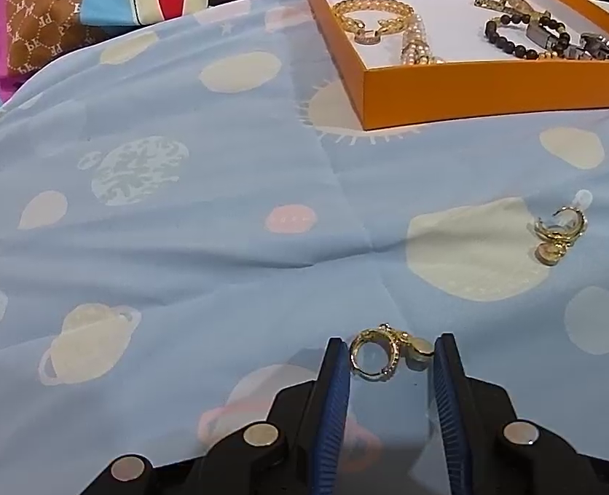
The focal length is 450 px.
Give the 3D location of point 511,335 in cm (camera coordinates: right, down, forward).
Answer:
(6.5, 2.9, 13.0)

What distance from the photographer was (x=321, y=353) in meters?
0.136

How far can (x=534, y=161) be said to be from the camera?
178 millimetres

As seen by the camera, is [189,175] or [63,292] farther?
[189,175]

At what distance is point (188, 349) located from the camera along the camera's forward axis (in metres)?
0.142

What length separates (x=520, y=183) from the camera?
0.556 feet

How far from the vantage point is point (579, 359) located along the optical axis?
120mm

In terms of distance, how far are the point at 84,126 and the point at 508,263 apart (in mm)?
235

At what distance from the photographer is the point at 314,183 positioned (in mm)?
183

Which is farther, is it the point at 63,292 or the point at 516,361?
the point at 63,292

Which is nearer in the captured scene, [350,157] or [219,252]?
[219,252]

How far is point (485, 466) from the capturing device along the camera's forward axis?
0.069 m

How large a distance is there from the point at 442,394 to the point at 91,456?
0.358 ft

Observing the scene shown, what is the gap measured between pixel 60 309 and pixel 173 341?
0.055m

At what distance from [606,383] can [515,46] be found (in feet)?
0.739

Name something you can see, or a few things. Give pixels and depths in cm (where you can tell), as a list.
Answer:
- blue quilt [171, 227]: 17.7 cm
- orange box [521, 92]: 19.2 cm
- gold hoop earring [390, 351]

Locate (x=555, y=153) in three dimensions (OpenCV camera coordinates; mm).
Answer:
(115, -44, 180)

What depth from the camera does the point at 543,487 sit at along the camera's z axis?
0.058 metres
